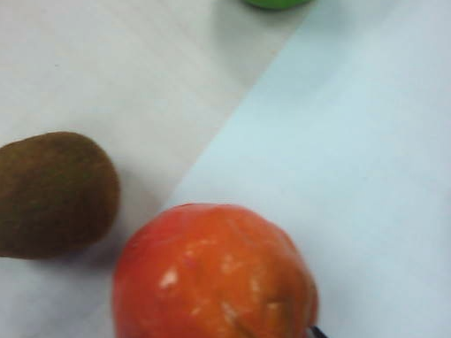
- If you listed the objects in the order a Hebrew reader scans a line, which comes first, the orange at pixel x=214, y=300 or the kiwi? Format: JSON
- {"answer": "the orange"}
- Suppose the kiwi was the goal and the gripper had been traveling to the left as the camera sees it. Has it stopped short or overshot? Format: JSON
- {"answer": "stopped short"}
